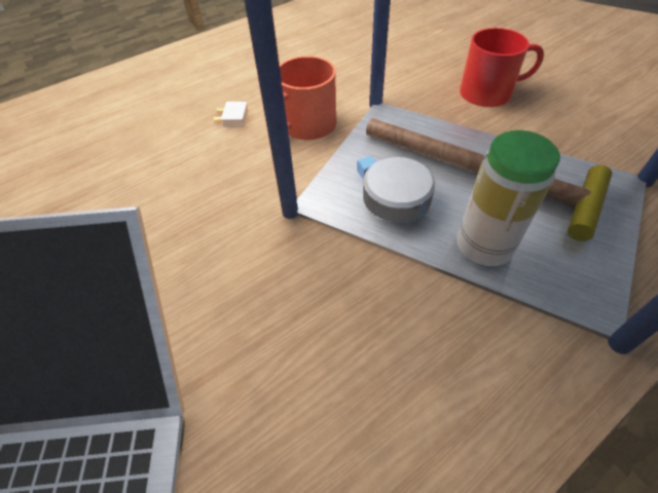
Of the jar at (507, 195) and the hammer at (471, 161), the camera is closer to the jar.
In this image, the depth of the charger at (232, 114) is roughly 0.634 m.
In terms of distance to the camera, between the mug at (309, 103) and the spot at (255, 484) the larger belongs to the mug at (309, 103).
The spot at (344, 215) is at a depth of 0.520 m.
Measured in 3D, the distance from the charger at (232, 114) to the jar at (507, 195) is 0.424 m.
